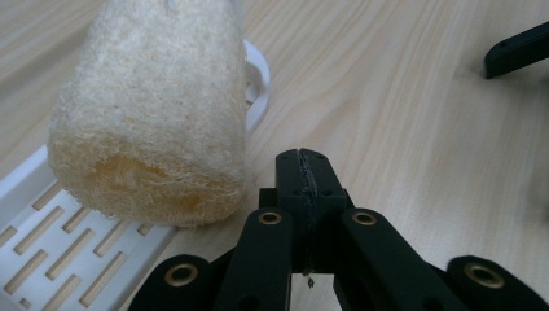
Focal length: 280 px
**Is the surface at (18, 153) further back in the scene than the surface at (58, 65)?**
nope

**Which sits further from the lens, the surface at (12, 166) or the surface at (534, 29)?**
the surface at (534, 29)

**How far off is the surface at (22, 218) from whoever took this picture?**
~120 millimeters

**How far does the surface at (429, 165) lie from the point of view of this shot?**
~153 millimeters

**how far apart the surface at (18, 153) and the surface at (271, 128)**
~125 millimeters

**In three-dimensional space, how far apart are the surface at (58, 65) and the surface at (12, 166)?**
~64 millimeters

